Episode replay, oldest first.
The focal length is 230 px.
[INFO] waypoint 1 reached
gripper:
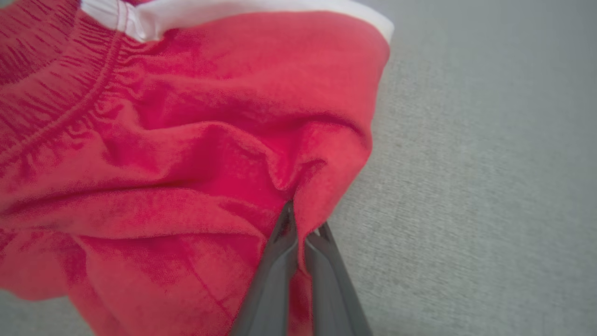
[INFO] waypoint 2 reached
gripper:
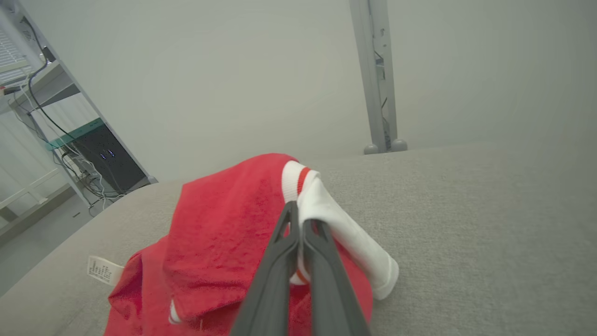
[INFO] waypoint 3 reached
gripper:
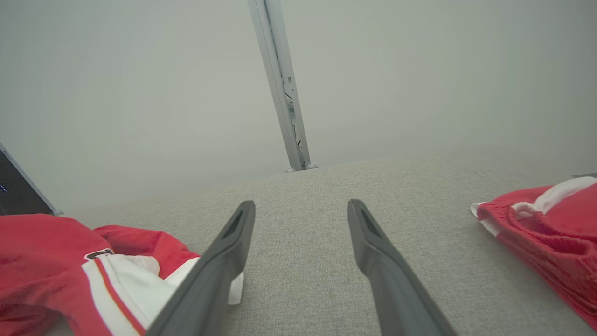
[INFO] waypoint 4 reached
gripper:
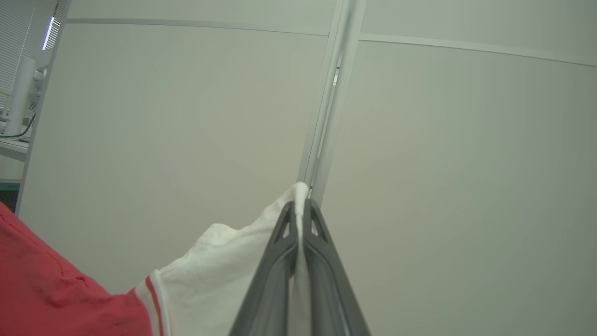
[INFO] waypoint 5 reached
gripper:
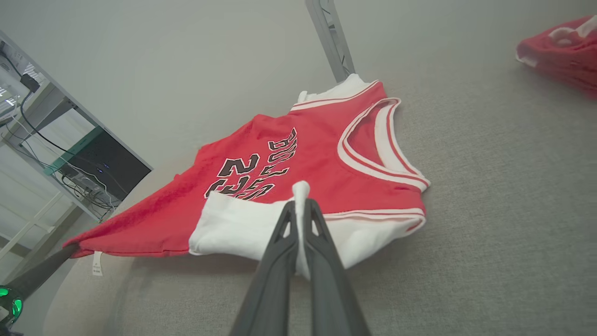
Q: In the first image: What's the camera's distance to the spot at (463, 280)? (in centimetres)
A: 10.9 centimeters from the camera.
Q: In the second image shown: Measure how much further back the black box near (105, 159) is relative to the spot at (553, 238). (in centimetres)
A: 148.1 centimeters.
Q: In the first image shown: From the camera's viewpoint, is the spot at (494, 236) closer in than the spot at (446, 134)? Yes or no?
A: Yes
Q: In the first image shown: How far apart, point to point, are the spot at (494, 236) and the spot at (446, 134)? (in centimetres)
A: They're about 6.6 centimeters apart.
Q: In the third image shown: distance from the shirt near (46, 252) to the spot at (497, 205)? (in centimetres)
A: roughly 40.1 centimeters
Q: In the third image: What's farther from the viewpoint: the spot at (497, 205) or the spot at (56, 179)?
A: The spot at (56, 179) lies farther out.
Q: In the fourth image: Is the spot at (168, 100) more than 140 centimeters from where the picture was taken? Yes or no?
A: No
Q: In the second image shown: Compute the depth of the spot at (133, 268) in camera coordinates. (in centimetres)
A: I'd say 20.2 centimeters.
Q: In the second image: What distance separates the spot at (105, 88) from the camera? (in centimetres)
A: Roughly 80.8 centimeters.
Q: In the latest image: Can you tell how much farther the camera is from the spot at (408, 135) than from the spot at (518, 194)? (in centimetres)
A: About 9.6 centimeters.
